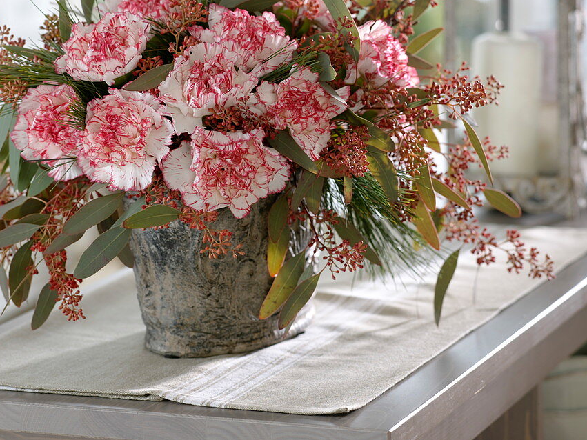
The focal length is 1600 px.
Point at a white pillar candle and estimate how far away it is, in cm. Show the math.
Pixel: (512, 98)
Edges: (505, 34), (519, 174)
Apparent size = sqrt((519 - 505)^2 + (174 - 34)^2) = 141 px
True size ≈ 13.8 cm
Depth = focal length * true size / apparent size = 1600 * 13.8 / 141 = 156.6 cm
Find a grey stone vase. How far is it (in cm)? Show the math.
Pixel: (209, 287)
Edges: (137, 289), (309, 304)
Apparent size = sqrt((309 - 137)^2 + (304 - 289)^2) = 173 px
True size ≈ 12.0 cm
Depth = focal length * true size / apparent size = 1600 * 12.0 / 173 = 111.0 cm
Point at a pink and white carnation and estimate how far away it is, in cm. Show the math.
Pixel: (225, 171)
Edges: (161, 169), (288, 171)
Apparent size = sqrt((288 - 161)^2 + (171 - 169)^2) = 127 px
True size ≈ 8.3 cm
Depth = focal length * true size / apparent size = 1600 * 8.3 / 127 = 104.6 cm
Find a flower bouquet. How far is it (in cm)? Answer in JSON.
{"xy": [226, 137], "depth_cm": 104.1}
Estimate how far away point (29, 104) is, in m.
1.08
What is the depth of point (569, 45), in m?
1.54
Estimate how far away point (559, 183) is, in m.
1.56
